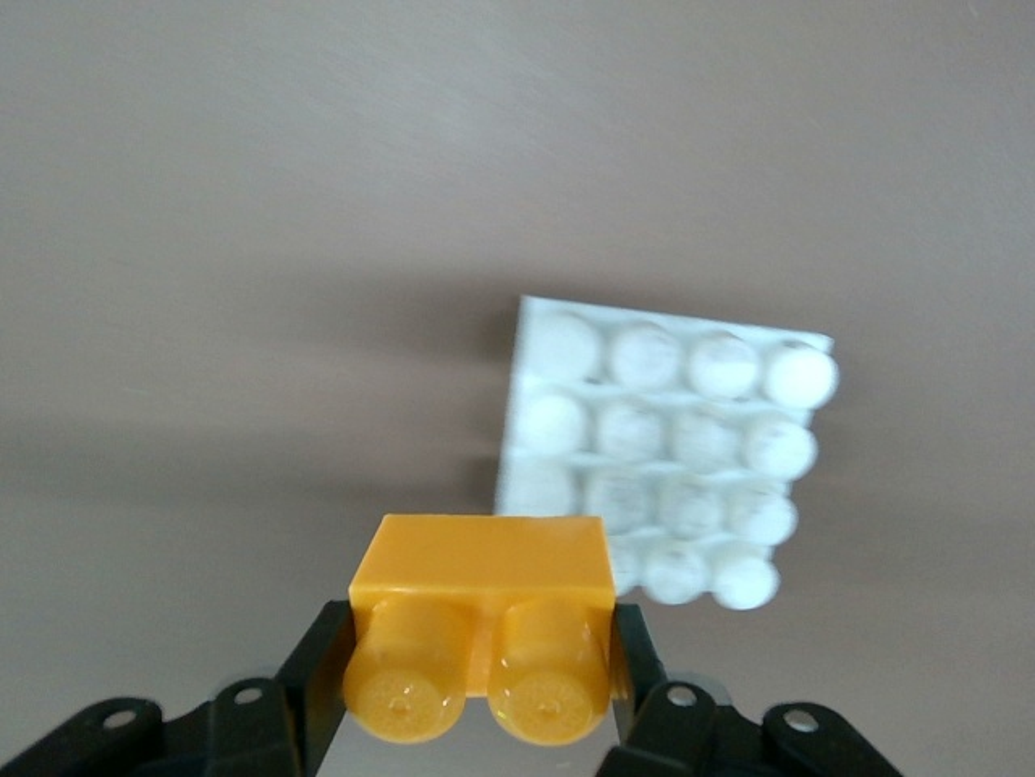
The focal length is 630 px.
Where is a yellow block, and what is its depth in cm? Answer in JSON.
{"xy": [473, 606], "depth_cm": 14.2}
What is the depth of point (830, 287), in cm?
26.4
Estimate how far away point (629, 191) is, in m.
0.247
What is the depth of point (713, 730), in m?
0.104
